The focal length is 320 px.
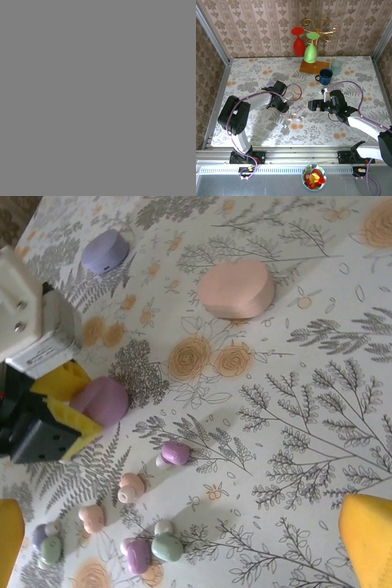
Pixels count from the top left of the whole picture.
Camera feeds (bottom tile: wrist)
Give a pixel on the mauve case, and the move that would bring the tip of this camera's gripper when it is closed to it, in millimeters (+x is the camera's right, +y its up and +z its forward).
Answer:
(106, 401), offset (-71, 28, 172)

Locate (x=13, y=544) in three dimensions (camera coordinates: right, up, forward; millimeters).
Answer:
(-52, -43, 86)

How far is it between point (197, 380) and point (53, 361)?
0.365 feet

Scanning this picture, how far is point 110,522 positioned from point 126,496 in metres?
0.04

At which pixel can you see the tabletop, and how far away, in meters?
[306, 401], 0.206 meters

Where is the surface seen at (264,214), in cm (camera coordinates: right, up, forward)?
(6.0, 15.7, 28.3)

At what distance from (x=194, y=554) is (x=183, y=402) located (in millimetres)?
109

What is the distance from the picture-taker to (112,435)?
280 millimetres

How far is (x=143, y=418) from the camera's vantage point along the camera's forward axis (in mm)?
269

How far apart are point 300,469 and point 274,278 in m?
0.15

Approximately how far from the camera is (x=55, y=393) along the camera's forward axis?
0.876 feet

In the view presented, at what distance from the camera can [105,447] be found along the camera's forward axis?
27.9 centimetres

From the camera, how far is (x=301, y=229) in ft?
0.84

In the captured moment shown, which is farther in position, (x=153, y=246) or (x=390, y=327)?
(x=153, y=246)

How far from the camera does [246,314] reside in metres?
0.24

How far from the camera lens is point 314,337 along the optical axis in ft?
0.72

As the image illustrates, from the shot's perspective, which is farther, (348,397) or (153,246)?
(153,246)

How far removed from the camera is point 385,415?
0.594 feet
